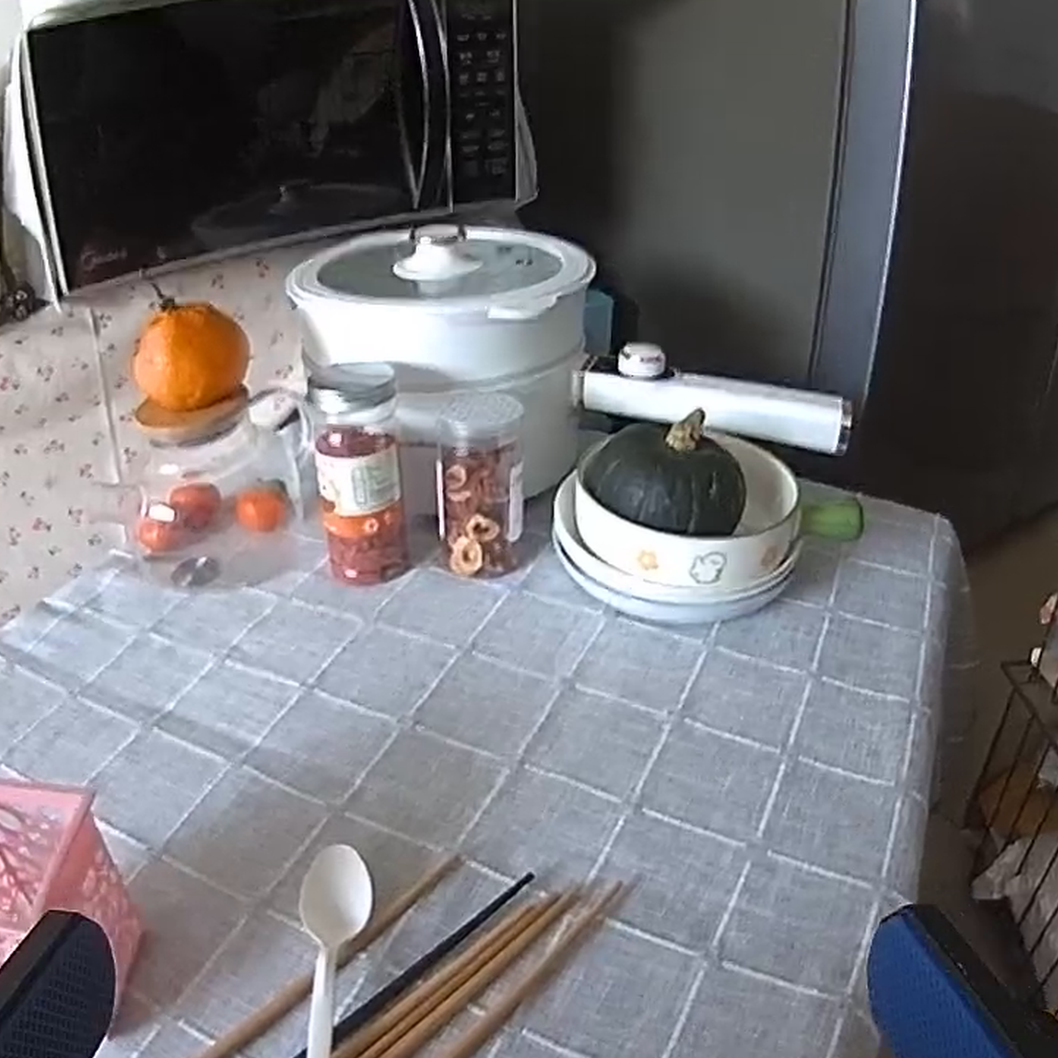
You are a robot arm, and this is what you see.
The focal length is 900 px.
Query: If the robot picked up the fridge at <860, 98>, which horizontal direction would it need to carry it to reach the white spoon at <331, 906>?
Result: Left
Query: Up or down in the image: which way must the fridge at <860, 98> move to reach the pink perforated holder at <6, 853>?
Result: Down
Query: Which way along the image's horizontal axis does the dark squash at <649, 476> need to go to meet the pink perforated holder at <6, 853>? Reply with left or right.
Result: Left
